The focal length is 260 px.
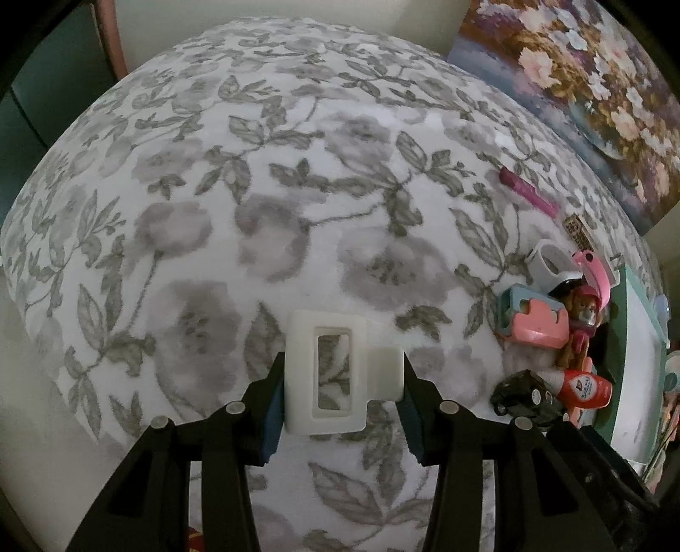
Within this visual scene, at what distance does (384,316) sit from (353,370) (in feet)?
0.18

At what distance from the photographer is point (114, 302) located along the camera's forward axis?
131mm

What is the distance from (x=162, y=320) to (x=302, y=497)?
0.13 meters

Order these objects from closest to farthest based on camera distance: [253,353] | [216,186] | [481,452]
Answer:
[481,452] < [253,353] < [216,186]

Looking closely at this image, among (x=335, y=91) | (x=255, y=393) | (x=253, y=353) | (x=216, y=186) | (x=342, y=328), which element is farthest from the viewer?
(x=335, y=91)

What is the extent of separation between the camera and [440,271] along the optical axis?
0.541 feet

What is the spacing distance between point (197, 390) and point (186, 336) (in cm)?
3.2

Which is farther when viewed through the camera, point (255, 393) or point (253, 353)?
point (253, 353)

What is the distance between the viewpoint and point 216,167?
0.555 ft

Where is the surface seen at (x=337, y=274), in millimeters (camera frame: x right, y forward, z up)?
(-1, 155, 10)

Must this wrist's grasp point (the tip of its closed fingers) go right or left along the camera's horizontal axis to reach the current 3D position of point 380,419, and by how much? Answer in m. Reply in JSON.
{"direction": "right", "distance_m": 0.023}

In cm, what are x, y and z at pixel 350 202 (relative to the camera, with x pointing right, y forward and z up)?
(0.8, 17.2, 6.1)

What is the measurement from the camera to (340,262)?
0.16m

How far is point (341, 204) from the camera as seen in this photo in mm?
170

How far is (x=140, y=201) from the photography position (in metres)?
0.15

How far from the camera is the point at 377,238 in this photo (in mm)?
166

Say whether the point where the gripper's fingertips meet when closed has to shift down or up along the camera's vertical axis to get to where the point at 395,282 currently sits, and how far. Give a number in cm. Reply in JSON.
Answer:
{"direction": "up", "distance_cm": 4.1}

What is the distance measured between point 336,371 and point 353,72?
0.33m

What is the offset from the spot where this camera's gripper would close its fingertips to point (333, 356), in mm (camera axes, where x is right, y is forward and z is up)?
(-3, 11, -1)

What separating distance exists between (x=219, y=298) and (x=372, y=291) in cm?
9.1

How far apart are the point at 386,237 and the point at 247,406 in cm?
13.1

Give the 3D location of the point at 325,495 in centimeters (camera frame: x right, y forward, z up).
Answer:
(-0.8, 11.6, -11.6)

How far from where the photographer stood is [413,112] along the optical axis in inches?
8.01

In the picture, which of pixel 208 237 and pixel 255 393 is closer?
pixel 255 393

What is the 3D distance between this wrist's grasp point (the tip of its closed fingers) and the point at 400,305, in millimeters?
51

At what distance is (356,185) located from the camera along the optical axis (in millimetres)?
177

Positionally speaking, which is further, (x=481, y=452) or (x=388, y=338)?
(x=388, y=338)
